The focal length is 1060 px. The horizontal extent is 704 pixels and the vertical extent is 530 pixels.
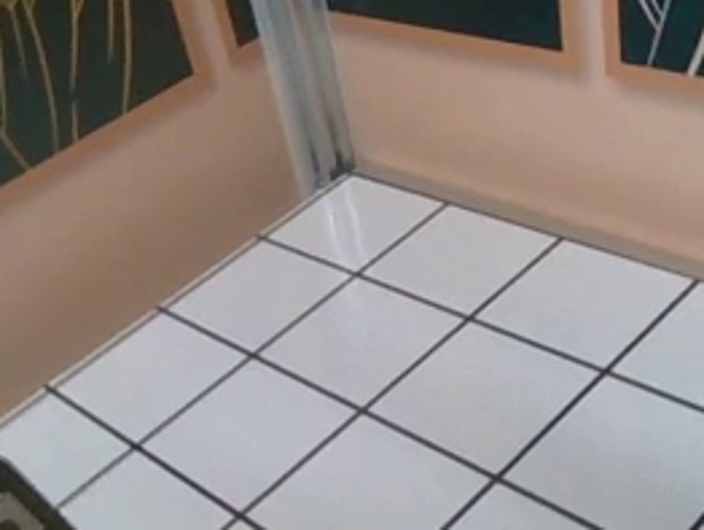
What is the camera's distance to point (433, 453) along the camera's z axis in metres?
0.59

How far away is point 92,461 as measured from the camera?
635mm

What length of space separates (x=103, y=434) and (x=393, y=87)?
0.35 meters

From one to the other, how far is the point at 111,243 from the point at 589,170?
0.35 metres

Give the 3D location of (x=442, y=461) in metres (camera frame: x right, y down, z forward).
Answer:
(0.049, 0.108, 0.580)

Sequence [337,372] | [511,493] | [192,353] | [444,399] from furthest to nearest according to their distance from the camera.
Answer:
[192,353], [337,372], [444,399], [511,493]

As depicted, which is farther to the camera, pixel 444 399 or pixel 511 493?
pixel 444 399

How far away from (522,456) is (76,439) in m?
0.28

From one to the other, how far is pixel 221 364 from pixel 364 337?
0.311 feet

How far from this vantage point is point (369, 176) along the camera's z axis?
867 mm

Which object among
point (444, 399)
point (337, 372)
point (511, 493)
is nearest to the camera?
point (511, 493)

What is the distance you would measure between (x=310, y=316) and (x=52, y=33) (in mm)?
256

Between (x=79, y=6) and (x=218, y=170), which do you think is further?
(x=218, y=170)

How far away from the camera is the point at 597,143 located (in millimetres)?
719

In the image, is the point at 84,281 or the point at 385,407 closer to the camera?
the point at 385,407

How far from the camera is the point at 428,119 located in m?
0.83

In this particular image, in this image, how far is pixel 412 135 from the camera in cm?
84.9

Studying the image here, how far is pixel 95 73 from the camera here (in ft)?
2.47

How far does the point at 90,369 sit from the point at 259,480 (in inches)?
7.19

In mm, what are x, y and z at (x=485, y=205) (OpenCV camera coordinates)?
(96, -41, 793)

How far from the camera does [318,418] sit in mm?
629

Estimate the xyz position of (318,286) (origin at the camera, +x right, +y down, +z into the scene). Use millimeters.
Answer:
(-24, 16, 742)

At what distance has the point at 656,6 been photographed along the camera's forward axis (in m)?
0.64
